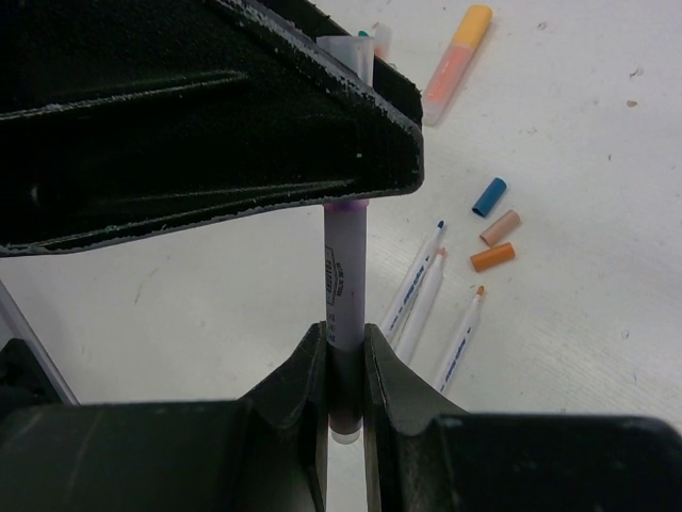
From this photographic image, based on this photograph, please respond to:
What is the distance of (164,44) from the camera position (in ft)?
0.230

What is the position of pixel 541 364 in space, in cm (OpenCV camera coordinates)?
(12.9, 6.8, 27.9)

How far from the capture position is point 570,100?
0.329 metres

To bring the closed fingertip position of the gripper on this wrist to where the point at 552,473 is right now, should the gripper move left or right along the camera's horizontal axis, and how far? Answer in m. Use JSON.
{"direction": "right", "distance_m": 0.016}

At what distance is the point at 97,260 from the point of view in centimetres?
47.9

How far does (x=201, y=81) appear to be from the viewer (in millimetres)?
73

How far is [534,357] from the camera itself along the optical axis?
28.2cm

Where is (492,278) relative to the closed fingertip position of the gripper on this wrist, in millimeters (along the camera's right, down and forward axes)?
(107, -6, 159)

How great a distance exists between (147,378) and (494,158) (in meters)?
0.372

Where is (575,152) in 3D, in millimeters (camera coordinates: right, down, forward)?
(172, -84, 315)

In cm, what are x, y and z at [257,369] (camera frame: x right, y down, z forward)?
(-7.9, 9.1, 35.8)

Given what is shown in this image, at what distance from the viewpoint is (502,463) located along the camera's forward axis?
0.101 feet

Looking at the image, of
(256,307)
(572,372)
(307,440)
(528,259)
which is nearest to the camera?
(307,440)

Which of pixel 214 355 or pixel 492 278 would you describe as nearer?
pixel 492 278

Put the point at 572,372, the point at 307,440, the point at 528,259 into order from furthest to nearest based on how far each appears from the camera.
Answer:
1. the point at 528,259
2. the point at 572,372
3. the point at 307,440

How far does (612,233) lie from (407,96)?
24.6cm

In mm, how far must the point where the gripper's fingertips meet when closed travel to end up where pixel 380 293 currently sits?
190

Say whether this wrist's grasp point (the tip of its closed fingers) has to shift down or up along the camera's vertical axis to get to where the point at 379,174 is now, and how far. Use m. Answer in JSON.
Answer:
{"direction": "up", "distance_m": 0.035}

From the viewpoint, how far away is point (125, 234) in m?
0.080

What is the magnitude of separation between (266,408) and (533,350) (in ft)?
0.830

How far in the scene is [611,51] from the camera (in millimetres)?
329

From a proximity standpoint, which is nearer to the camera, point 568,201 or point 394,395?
point 394,395

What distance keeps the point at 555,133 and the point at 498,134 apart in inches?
1.70

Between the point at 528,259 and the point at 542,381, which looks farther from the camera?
the point at 528,259

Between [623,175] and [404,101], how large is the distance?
26.3 cm

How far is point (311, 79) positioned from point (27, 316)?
0.578 m

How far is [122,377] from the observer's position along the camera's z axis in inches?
16.19
